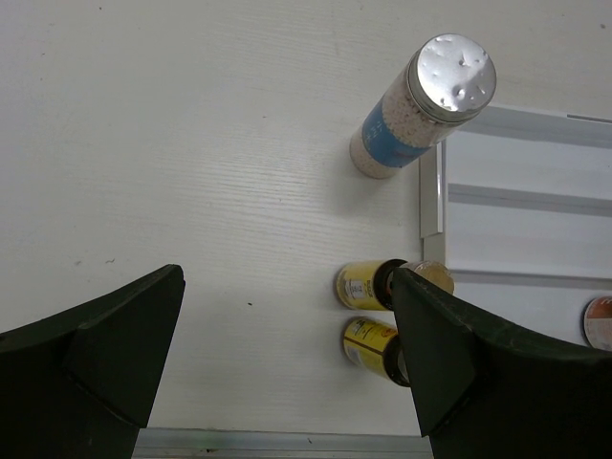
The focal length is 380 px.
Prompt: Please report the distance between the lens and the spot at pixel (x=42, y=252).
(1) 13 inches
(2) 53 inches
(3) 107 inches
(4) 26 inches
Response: 1

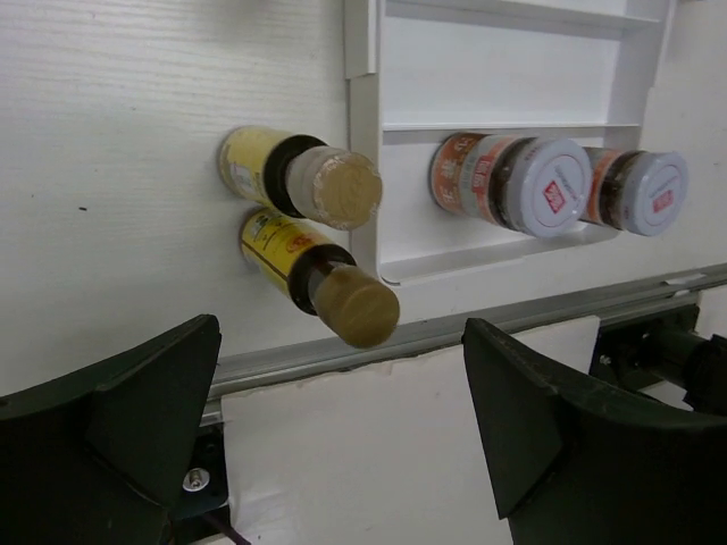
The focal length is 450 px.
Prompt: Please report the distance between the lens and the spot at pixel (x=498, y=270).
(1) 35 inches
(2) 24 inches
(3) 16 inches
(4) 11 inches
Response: 3

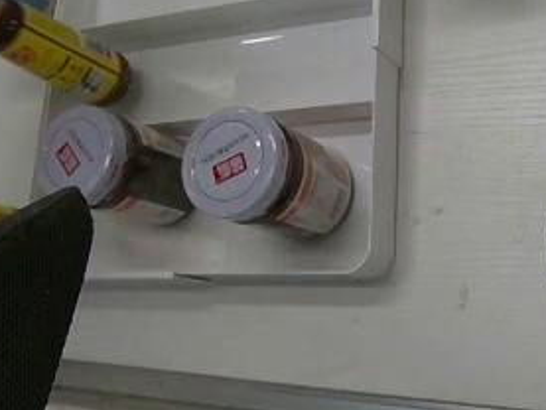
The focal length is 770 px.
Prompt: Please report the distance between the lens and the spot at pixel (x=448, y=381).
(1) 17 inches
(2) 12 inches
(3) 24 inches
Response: 1

